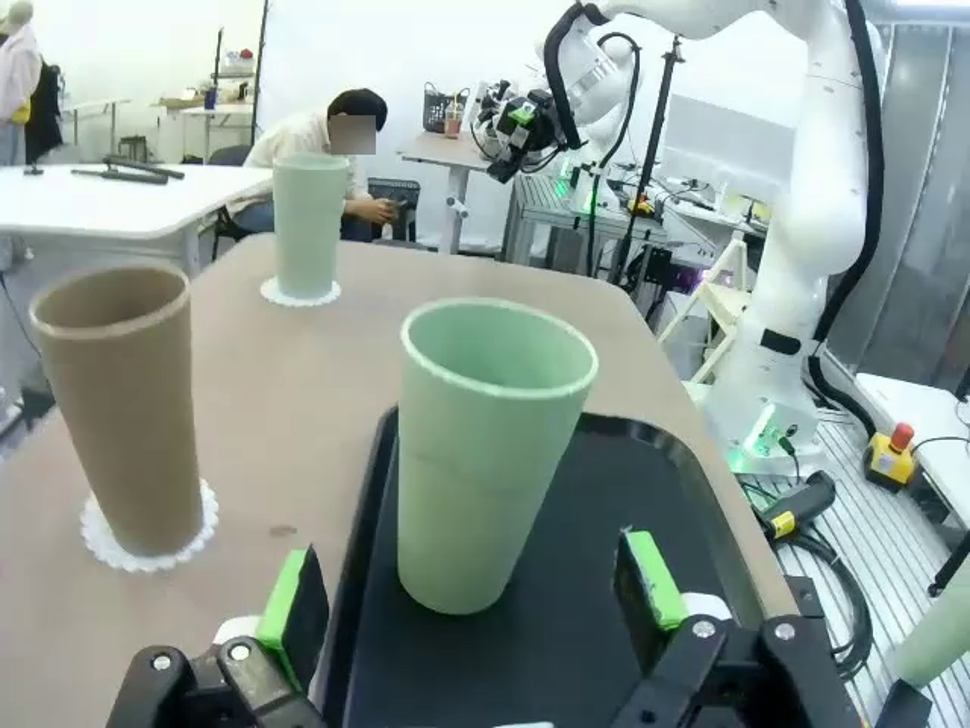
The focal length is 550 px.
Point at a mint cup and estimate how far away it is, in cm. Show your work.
Pixel: (466, 531)
Endpoints: (399, 454), (560, 459)
Apparent size = √((560 − 399)² + (459 − 454)²) = 161 px
Actual size ≈ 7.2 cm
Distance from the camera = focal length × actual size / apparent size = 550 × 7.2 / 161 = 24.6 cm
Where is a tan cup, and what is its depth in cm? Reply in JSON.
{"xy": [99, 367], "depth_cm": 19.6}
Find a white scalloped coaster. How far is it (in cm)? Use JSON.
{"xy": [96, 531], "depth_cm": 27.6}
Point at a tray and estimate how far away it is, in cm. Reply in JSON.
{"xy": [547, 655], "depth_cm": 27.1}
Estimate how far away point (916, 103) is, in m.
2.35
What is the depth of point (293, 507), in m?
0.34
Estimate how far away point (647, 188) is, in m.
2.35
